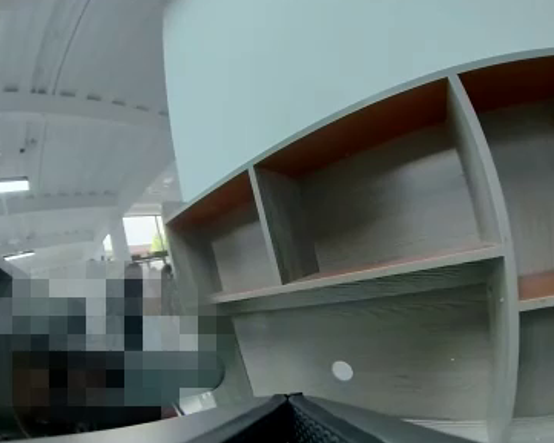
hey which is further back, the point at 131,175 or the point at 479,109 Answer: point at 131,175
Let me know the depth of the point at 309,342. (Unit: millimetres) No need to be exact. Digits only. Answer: 470
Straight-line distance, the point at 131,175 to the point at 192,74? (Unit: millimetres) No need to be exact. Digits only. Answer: 2821
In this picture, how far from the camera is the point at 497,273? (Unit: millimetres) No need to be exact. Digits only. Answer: 212
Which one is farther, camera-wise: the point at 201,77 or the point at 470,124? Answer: point at 201,77
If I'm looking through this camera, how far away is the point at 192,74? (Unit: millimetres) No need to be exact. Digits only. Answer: 727
